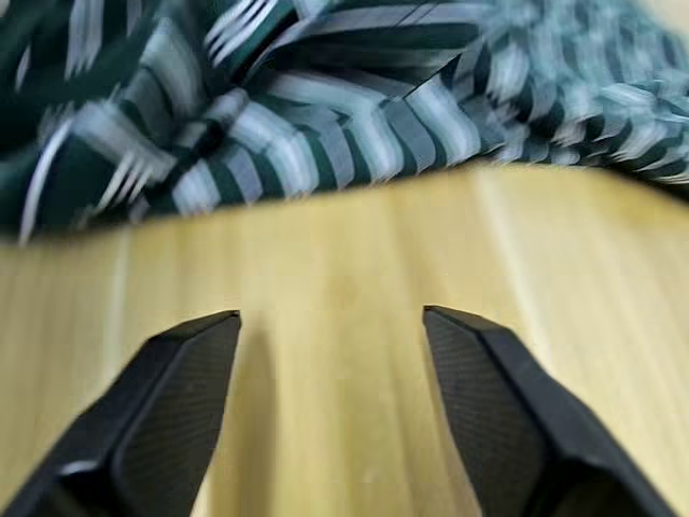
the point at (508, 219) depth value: 16.5 centimeters
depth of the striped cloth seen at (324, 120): 15.8 centimeters
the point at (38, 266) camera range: 12.4 centimeters
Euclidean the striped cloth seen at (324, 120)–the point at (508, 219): 10.4 centimeters
